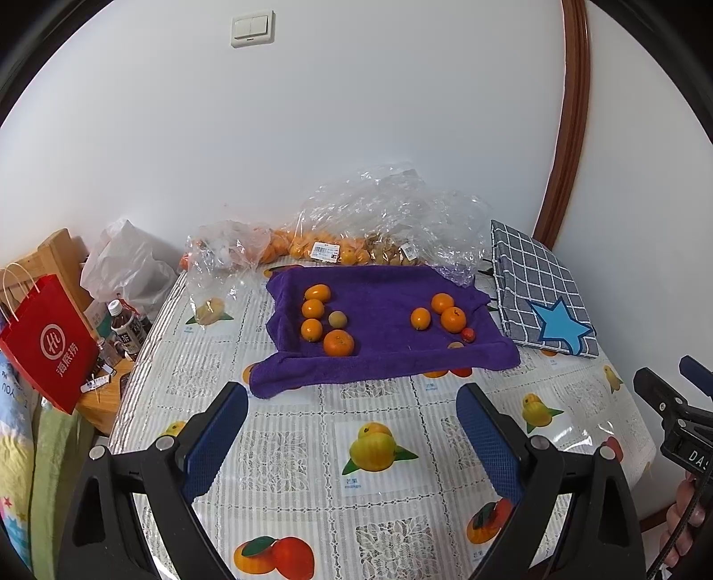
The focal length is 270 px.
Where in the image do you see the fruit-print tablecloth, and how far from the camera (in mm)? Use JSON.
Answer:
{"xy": [285, 451], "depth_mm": 274}

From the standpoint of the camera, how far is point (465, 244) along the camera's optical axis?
48.7 cm

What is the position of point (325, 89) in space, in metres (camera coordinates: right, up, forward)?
(-0.054, 0.452, 0.429)

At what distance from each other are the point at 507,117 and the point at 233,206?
713mm

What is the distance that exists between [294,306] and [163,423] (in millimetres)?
268

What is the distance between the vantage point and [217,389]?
0.325 metres

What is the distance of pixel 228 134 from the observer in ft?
1.515

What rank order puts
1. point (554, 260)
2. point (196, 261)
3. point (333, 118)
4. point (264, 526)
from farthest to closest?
point (554, 260) > point (333, 118) > point (196, 261) > point (264, 526)

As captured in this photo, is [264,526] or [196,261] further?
[196,261]

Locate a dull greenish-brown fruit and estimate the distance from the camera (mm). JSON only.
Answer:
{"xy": [338, 319], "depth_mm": 412}

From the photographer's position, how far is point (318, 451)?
11.01 inches

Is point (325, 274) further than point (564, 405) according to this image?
Yes

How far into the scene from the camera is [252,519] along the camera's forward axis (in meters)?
0.210

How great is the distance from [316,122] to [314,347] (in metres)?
0.456

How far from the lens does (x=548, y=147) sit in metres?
0.515

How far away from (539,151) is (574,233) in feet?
0.807

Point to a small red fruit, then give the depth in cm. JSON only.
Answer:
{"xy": [467, 335], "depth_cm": 40.1}

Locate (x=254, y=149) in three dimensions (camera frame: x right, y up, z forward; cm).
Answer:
(-21.2, 34.8, 49.6)

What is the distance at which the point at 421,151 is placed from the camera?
539 millimetres

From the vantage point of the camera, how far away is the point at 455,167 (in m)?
0.565
